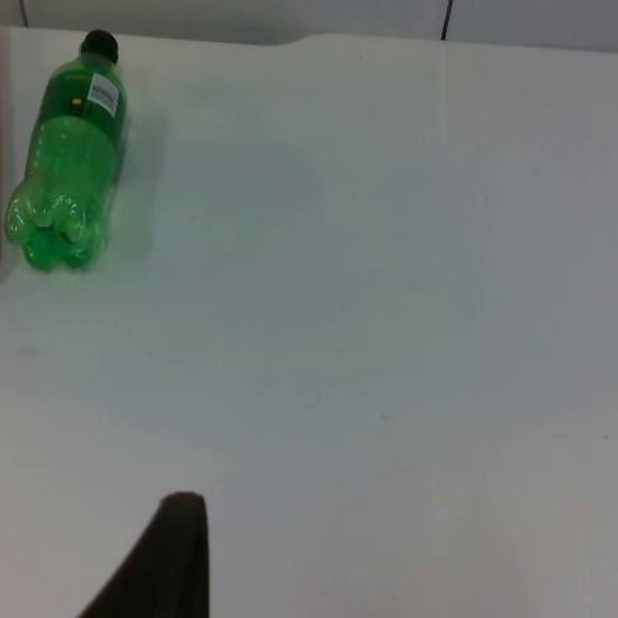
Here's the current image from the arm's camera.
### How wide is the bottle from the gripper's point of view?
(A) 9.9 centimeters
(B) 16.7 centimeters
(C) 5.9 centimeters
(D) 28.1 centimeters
C

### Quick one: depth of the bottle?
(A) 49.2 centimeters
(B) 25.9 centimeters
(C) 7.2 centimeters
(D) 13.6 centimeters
A

